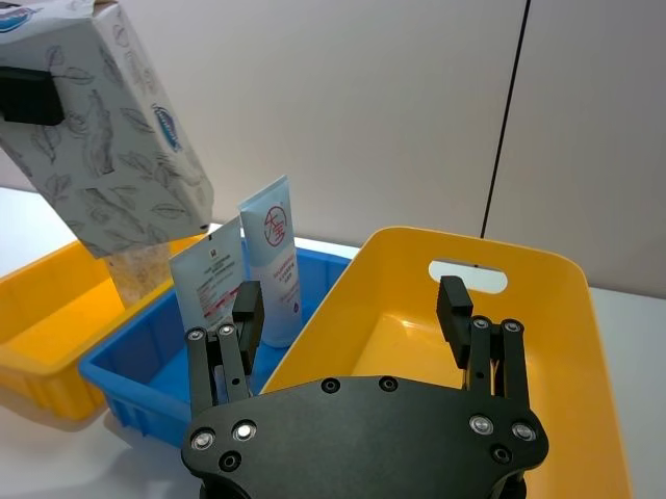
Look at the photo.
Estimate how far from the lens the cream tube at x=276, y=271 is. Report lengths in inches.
The camera is 15.4 inches from the cream tube at x=276, y=271.
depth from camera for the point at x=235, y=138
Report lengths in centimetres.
The point at x=235, y=138 sits about 59.3 centimetres away.
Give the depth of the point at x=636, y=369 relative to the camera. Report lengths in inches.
About 15.9 inches.
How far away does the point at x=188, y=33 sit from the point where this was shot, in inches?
That's 20.6 inches.
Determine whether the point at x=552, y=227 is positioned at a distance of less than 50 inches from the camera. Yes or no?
Yes.
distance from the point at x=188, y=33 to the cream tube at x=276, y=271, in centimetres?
About 35.3 centimetres apart.
